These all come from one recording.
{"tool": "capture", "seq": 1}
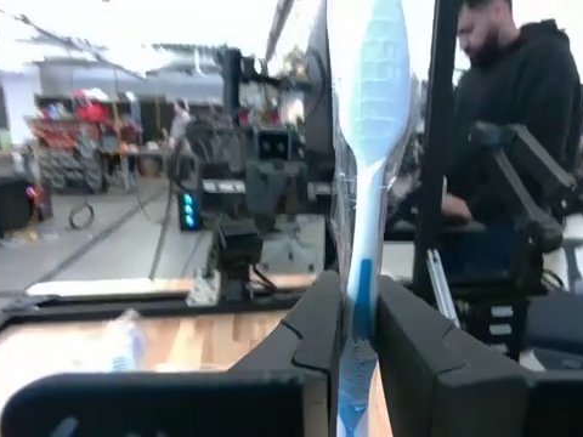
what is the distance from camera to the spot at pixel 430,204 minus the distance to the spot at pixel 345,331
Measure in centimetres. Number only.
61.1
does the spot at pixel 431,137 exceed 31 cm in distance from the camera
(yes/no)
Yes.
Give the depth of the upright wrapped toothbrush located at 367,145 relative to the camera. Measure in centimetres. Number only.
9.1
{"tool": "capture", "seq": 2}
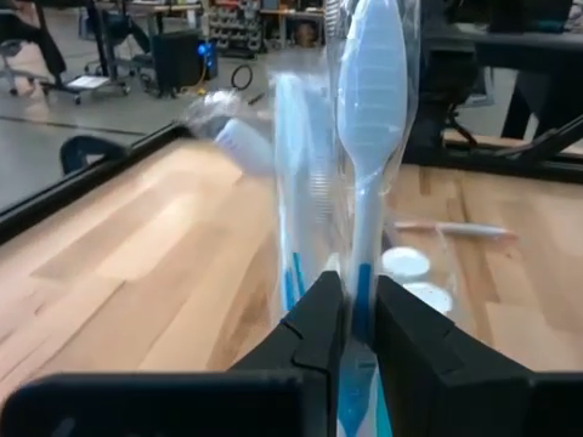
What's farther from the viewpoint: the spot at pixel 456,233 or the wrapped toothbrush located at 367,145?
spot at pixel 456,233
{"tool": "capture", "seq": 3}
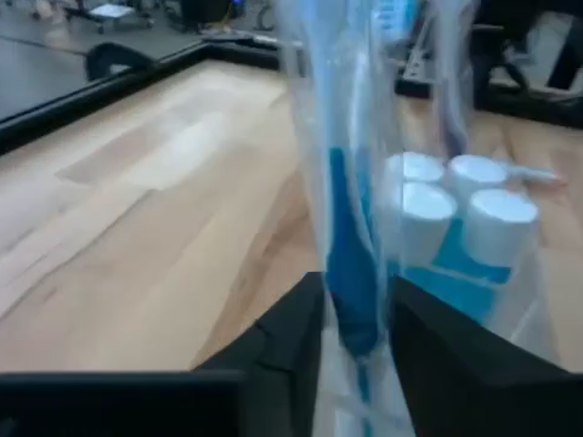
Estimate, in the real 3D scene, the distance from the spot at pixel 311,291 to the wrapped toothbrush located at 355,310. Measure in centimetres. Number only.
1.5
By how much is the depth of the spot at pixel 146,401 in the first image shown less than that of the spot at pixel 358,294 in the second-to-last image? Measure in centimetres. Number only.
5.7
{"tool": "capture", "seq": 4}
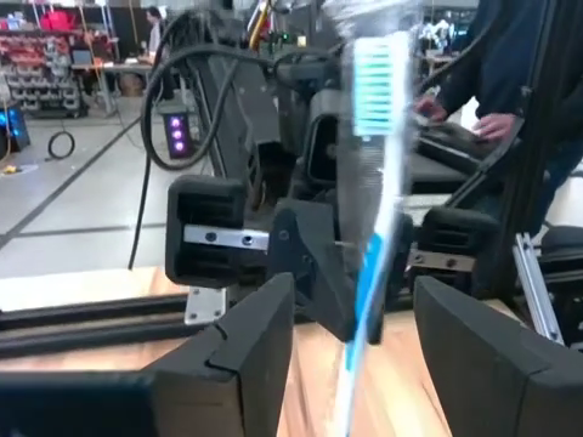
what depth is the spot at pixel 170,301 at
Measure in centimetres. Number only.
53.1
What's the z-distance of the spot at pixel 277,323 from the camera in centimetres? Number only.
8.3
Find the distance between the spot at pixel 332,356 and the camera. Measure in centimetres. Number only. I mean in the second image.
6.6
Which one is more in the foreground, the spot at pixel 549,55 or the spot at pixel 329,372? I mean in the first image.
spot at pixel 329,372
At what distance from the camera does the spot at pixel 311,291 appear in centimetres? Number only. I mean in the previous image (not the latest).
9.3
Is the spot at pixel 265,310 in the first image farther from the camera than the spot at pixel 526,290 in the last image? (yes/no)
Yes.
